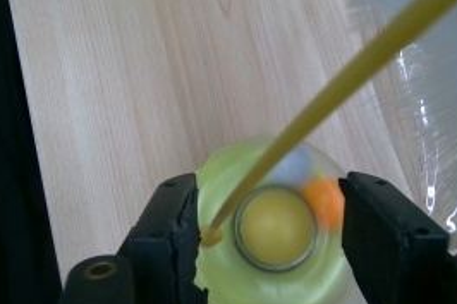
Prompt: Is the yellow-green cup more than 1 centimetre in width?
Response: Yes

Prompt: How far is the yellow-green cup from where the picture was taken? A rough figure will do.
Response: Roughly 15 centimetres

